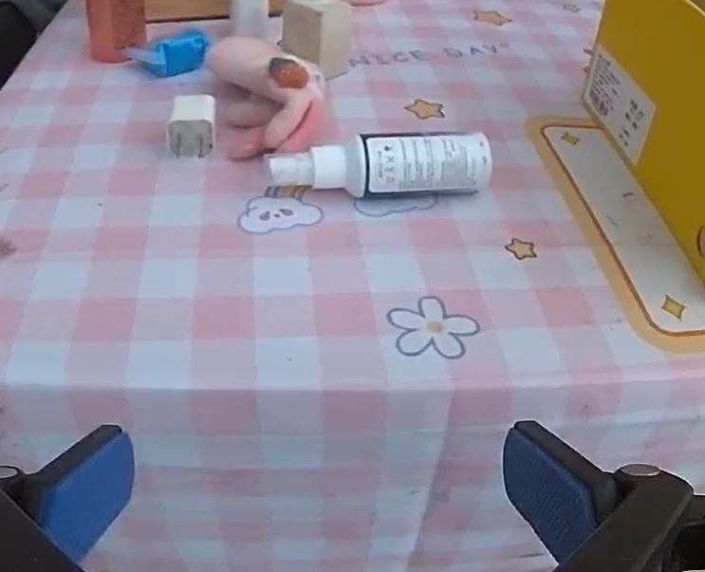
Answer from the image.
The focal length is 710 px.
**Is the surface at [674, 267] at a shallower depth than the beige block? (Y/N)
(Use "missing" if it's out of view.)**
Y.

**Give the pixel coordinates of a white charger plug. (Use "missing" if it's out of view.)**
[191, 125]

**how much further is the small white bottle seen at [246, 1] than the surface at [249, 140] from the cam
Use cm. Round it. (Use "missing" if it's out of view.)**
9 centimetres.

